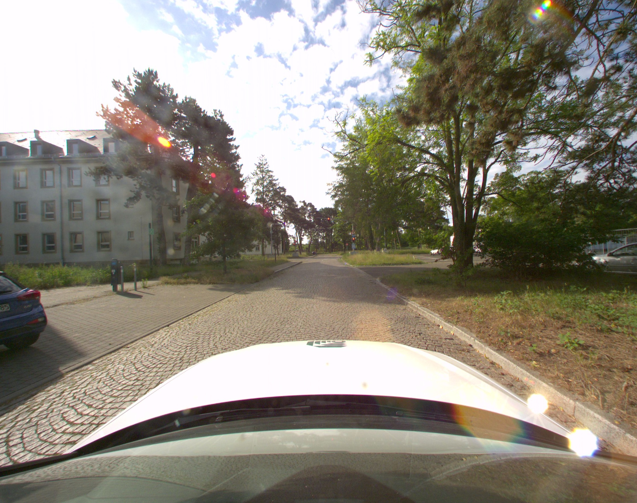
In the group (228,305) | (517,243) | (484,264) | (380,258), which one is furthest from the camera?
(380,258)

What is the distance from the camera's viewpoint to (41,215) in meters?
25.7

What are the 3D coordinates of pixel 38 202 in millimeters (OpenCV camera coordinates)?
(-30673, -5100, 25735)

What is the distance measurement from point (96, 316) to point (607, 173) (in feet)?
48.7

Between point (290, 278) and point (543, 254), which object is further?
point (290, 278)

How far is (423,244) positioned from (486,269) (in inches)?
203

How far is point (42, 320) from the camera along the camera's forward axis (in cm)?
425

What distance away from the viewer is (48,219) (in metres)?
25.8

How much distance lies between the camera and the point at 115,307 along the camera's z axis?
766 cm

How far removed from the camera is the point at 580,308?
4392mm

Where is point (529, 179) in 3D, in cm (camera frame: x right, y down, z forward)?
(678, -229, 781)

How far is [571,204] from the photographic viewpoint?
7.74m

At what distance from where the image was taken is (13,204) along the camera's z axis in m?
25.7

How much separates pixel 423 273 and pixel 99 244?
32.3 metres

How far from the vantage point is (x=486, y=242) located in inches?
333

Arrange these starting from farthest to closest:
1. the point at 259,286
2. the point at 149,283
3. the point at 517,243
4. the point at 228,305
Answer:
the point at 149,283
the point at 259,286
the point at 517,243
the point at 228,305

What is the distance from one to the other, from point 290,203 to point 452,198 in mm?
52884

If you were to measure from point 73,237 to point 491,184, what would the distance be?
38.1 metres

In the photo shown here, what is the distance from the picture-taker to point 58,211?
25.7m

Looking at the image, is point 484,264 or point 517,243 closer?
point 517,243

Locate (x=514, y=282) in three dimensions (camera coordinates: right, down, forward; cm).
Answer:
(683, 115, 849)

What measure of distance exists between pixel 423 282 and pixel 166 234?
96.6ft

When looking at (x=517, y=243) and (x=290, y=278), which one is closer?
(x=517, y=243)
